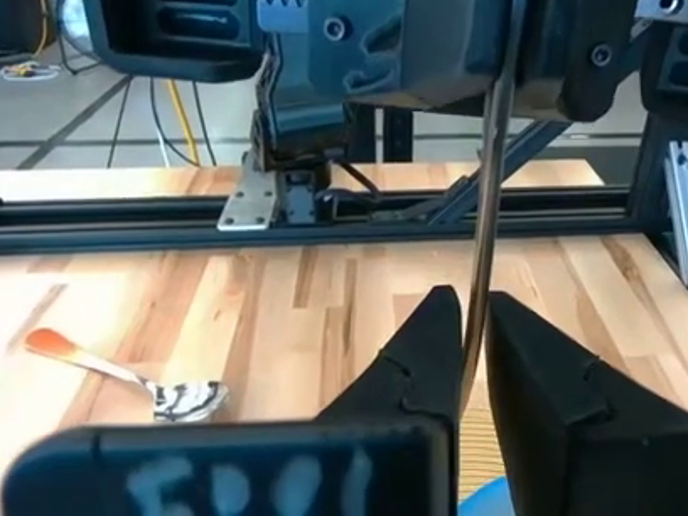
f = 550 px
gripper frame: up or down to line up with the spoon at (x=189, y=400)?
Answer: down
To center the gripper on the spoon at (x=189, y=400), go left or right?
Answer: left
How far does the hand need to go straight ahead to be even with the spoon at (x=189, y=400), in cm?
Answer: 20.4
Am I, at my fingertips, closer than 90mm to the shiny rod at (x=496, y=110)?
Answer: yes
